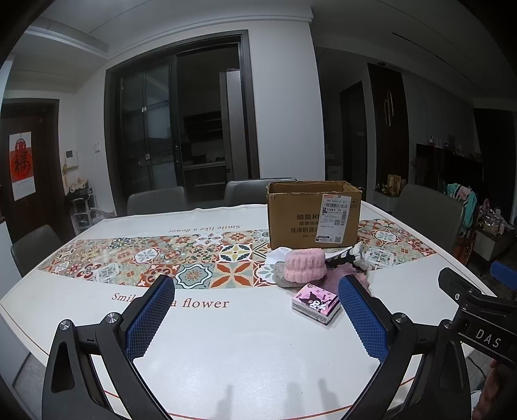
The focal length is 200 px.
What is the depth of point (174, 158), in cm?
168.4
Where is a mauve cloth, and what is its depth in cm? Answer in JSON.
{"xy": [334, 274], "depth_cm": 34.5}
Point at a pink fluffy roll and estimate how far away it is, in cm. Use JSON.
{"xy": [306, 266], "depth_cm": 32.8}
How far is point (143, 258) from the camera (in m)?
0.501
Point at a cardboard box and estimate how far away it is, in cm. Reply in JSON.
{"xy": [295, 204], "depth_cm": 45.6}
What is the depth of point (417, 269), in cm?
34.0
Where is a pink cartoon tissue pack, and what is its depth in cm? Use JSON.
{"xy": [313, 301], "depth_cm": 28.7}
